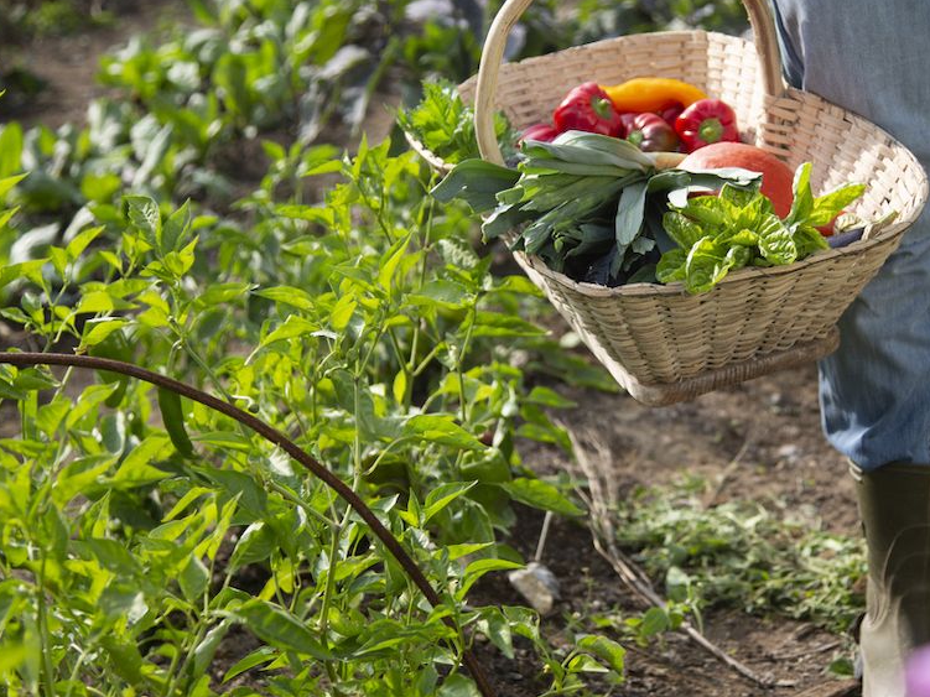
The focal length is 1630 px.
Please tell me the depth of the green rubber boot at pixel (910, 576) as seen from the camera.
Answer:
about 64.5 in
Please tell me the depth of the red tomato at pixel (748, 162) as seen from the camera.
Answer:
about 56.7 in
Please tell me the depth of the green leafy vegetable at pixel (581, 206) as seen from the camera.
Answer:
about 54.5 in
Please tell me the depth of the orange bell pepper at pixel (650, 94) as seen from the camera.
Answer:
about 65.0 in
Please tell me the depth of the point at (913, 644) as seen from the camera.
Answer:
about 63.8 in
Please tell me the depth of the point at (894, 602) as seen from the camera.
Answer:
about 64.8 in
